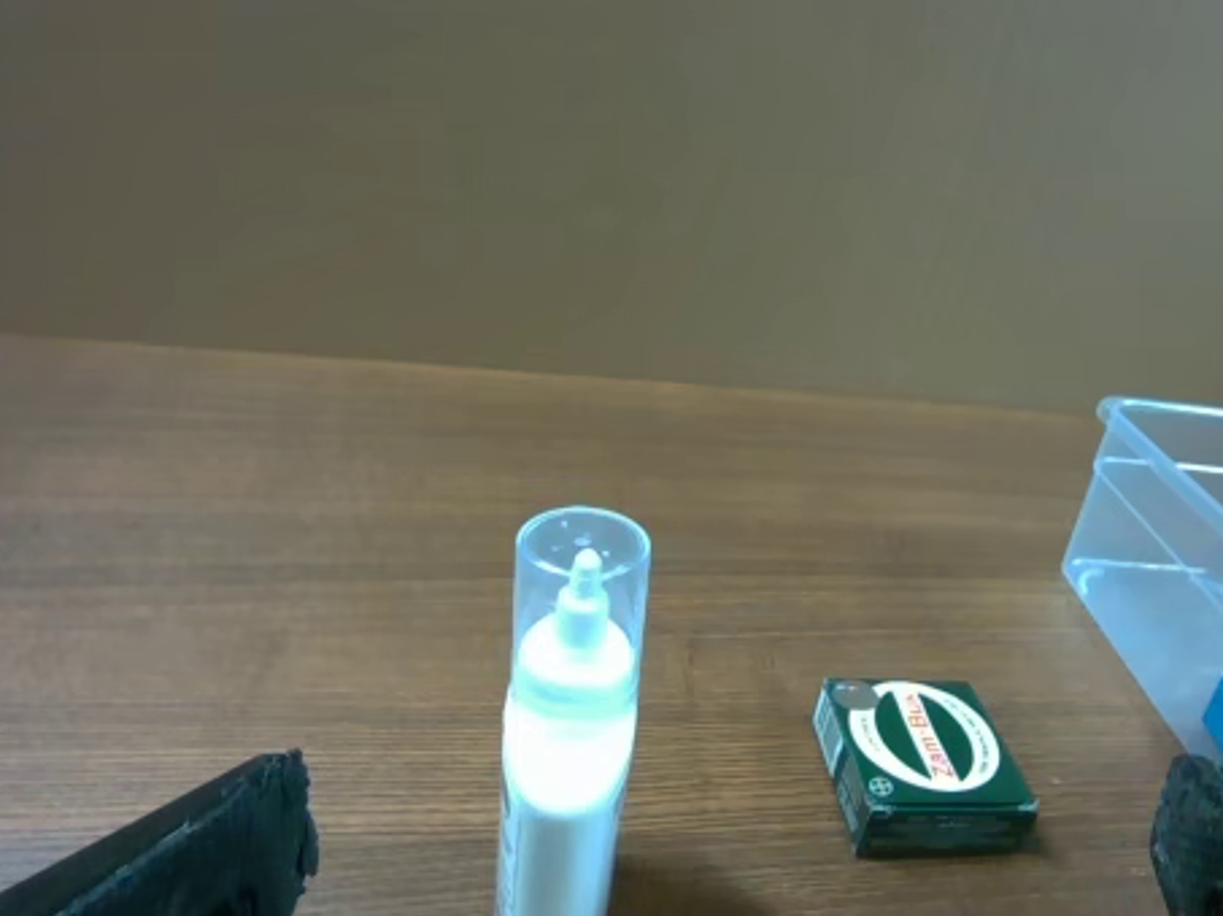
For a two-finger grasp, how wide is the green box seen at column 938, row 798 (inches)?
Around 2.7 inches, I'd say.
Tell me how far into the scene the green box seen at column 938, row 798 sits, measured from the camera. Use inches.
Close to 11.7 inches.
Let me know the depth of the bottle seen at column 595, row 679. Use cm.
The depth is 18.1 centimetres.
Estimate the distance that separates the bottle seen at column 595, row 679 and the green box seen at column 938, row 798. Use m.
Roughly 0.165 metres.
